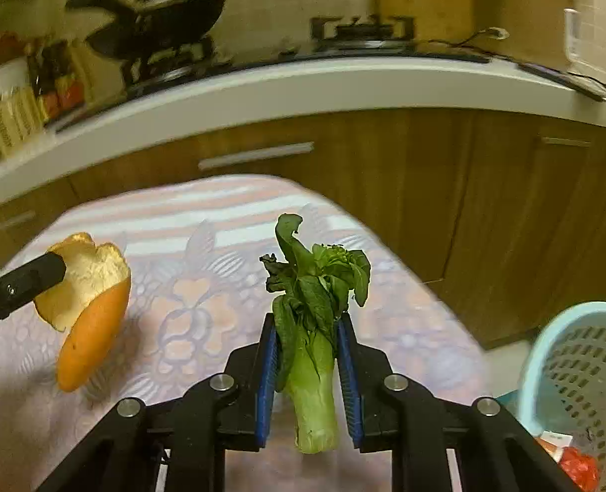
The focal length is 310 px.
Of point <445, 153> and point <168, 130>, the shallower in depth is point <168, 130>.
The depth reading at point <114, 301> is 15 centimeters.
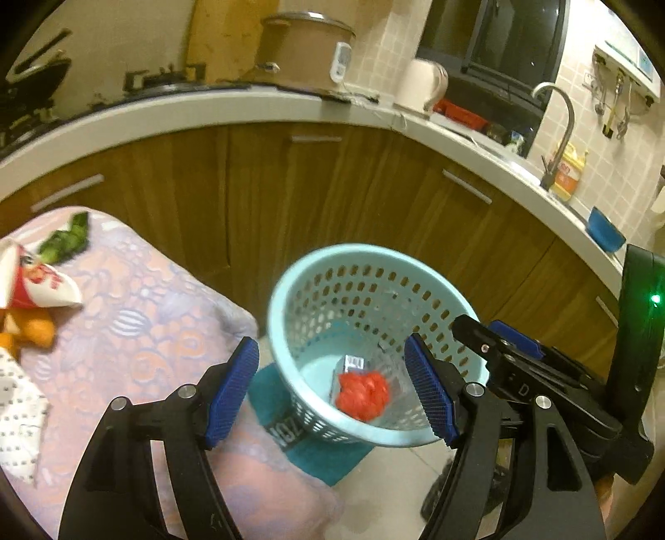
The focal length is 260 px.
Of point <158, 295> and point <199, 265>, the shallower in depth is point <158, 295>.
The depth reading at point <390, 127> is 59 centimeters.
